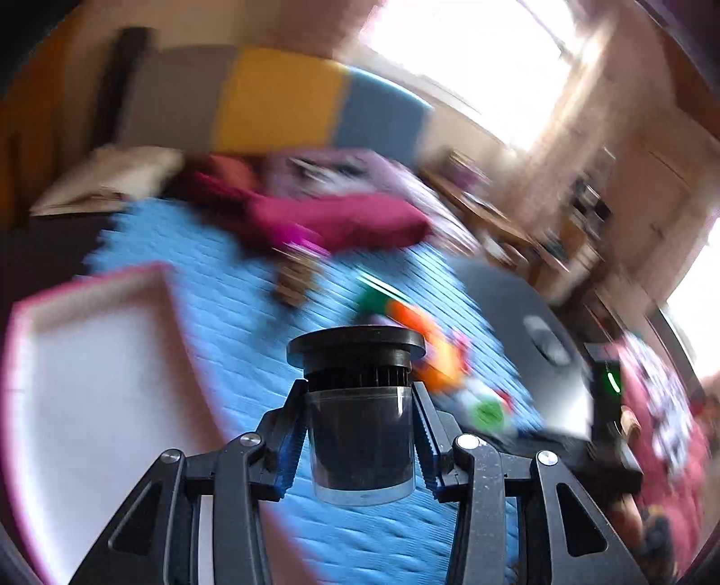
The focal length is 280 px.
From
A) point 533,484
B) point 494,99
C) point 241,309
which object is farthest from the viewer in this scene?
point 494,99

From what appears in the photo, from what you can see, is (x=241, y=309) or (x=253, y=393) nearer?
(x=253, y=393)

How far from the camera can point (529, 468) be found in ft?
0.205

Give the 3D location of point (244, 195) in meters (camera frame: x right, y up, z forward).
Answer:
(-0.158, 0.165, 0.338)

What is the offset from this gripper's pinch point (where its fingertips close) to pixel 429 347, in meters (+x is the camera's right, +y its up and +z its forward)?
(0.079, -0.001, 0.161)

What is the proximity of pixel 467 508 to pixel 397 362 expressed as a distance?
56 millimetres

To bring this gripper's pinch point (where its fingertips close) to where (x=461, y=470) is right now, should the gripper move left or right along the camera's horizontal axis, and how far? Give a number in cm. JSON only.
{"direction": "right", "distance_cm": 3.0}

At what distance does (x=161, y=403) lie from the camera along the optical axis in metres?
0.165

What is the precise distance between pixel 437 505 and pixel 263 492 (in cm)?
20.1

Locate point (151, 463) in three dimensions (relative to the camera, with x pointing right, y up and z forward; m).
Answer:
(-0.145, -0.104, 0.132)

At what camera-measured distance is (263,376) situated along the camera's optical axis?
0.733 ft

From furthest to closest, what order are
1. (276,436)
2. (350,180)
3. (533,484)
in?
(350,180), (276,436), (533,484)

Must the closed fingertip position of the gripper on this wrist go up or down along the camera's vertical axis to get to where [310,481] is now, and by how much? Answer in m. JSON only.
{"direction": "down", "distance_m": 0.090}

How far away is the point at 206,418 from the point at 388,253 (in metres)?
0.370

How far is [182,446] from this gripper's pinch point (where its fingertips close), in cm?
14.0

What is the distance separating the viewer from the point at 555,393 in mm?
424

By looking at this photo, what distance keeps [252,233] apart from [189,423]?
0.227 m

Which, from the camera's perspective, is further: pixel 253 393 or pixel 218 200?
pixel 218 200

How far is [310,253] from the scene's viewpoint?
0.894 feet

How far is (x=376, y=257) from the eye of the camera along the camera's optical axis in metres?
0.431

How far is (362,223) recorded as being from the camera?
1.286 ft

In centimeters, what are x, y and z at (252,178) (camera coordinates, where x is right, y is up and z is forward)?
(-28.2, 36.5, 64.4)

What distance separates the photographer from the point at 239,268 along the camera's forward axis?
0.978 ft

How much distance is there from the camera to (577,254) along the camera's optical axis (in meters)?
1.695

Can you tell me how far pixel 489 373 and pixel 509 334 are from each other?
165 millimetres

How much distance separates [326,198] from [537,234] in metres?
1.695

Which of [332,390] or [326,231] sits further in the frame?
[326,231]
